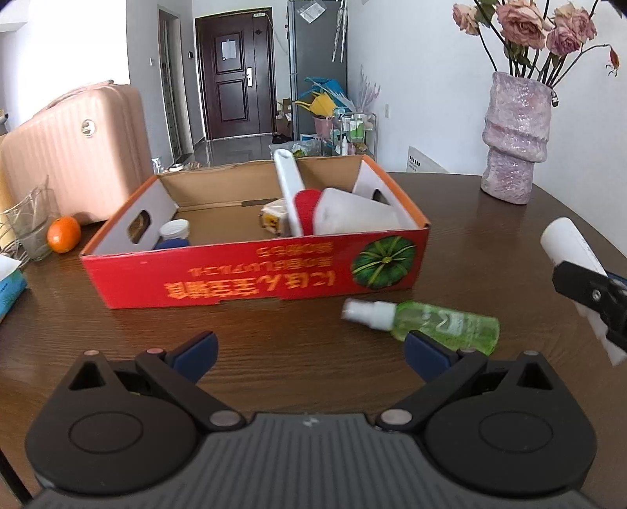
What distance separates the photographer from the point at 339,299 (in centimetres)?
27.2

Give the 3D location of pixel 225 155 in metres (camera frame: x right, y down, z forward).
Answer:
(-1.111, -1.371, 3.510)

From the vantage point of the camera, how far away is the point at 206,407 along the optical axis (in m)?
0.062

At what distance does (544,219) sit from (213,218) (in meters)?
0.572

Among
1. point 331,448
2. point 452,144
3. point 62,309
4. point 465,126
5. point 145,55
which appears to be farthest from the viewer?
point 145,55

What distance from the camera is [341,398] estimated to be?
0.626 ft

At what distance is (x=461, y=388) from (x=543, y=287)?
308 millimetres

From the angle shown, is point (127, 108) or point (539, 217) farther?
point (539, 217)

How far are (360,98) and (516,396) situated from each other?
8.203 feet

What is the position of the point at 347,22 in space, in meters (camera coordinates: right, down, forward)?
(0.343, -2.278, 2.097)

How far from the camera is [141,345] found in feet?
0.742

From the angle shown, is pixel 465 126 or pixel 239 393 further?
pixel 465 126

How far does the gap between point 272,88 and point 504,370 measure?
187.22 inches

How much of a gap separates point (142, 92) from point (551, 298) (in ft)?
10.405

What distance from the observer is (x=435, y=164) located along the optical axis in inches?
45.10

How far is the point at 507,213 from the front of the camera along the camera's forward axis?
42.5cm

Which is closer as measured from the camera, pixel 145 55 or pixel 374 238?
pixel 374 238

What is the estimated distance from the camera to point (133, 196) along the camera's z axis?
326 millimetres

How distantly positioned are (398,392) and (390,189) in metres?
0.225

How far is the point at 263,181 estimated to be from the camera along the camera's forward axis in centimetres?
42.7

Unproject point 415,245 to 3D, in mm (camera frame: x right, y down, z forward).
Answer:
(91, -14, 246)

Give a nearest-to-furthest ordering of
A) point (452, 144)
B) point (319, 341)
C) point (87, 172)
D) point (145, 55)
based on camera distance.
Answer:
point (319, 341) → point (87, 172) → point (452, 144) → point (145, 55)

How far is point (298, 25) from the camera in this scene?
212.4cm
